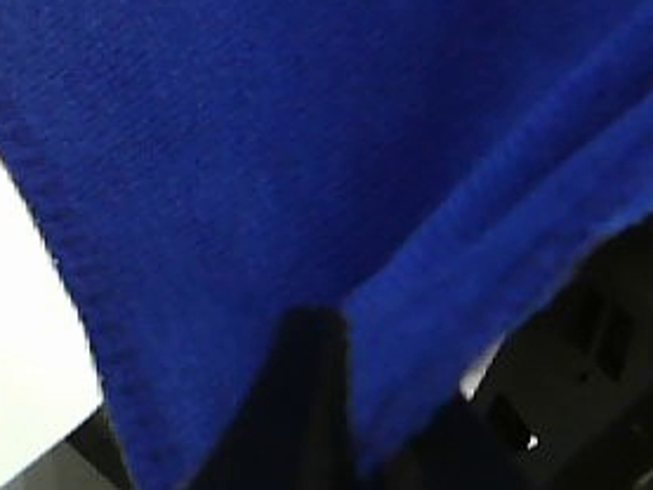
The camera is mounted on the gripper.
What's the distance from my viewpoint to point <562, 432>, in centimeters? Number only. 45.3
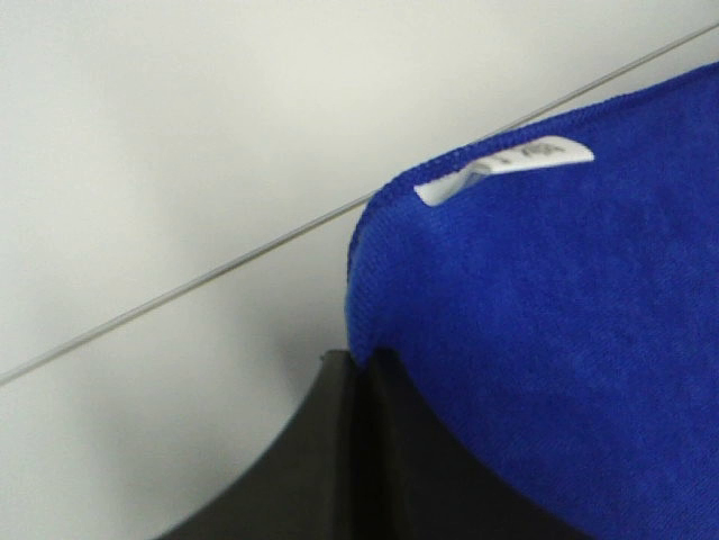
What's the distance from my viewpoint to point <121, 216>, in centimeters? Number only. 24.7
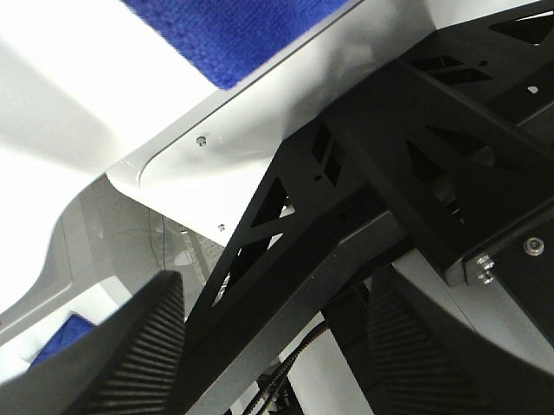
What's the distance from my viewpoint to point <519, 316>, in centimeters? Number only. 30.5
